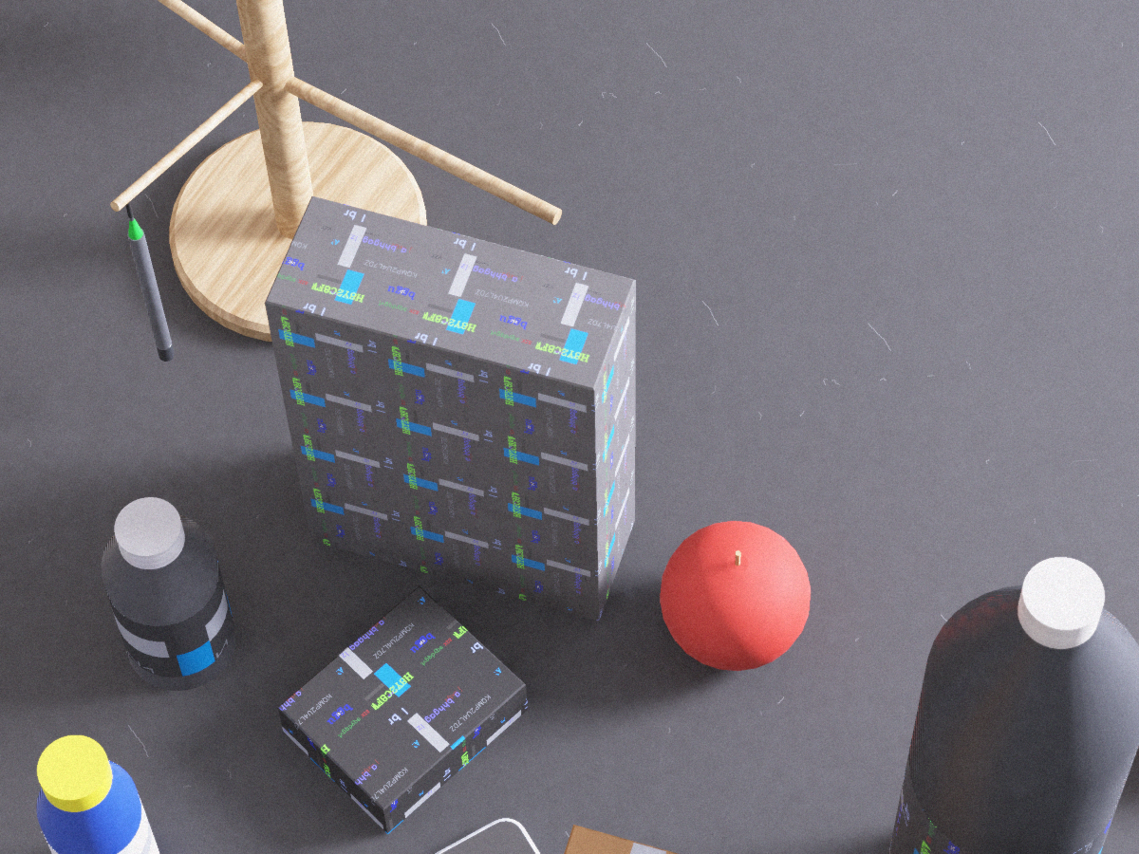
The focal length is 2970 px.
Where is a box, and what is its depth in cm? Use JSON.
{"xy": [403, 709], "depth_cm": 138.1}
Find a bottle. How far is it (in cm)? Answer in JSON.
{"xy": [1023, 722], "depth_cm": 112.2}
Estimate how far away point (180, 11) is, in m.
1.427
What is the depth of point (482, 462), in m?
1.334
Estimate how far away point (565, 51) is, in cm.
161.0
